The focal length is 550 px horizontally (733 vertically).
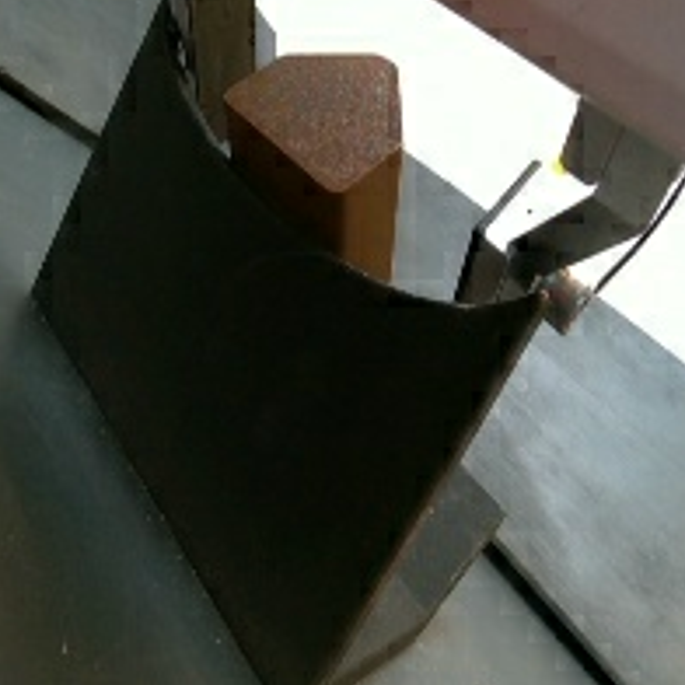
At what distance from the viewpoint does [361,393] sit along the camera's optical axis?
106 mm

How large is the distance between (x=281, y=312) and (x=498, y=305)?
4.4 centimetres

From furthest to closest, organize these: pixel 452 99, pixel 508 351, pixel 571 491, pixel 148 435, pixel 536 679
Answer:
pixel 452 99 > pixel 571 491 > pixel 536 679 > pixel 148 435 > pixel 508 351

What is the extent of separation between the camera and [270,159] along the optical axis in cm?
12.2

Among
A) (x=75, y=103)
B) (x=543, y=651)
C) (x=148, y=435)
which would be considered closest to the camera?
(x=148, y=435)

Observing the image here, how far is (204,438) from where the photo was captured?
0.12 meters

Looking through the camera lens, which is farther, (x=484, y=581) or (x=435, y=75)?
(x=435, y=75)

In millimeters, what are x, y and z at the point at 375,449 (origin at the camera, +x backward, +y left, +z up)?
(-103, -6, -15)

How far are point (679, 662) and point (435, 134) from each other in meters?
0.44

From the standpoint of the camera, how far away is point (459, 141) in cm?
59.2

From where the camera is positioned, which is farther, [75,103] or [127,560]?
[75,103]

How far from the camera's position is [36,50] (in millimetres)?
329

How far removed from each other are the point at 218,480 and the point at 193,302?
1.26 inches

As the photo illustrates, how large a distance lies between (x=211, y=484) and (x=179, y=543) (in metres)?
0.01

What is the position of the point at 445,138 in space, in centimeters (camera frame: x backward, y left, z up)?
(-60.0, -11.0, 16.5)

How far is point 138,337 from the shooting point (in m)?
0.13

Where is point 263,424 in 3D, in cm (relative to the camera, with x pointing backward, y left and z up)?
(-11.4, 1.7, -1.3)

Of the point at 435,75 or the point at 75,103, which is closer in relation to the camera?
the point at 75,103

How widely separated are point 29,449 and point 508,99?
0.57 meters

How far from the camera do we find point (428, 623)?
0.18 meters

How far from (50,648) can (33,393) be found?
0.06 metres

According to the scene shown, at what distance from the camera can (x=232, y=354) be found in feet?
0.39

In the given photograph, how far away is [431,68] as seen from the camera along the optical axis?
62.0cm
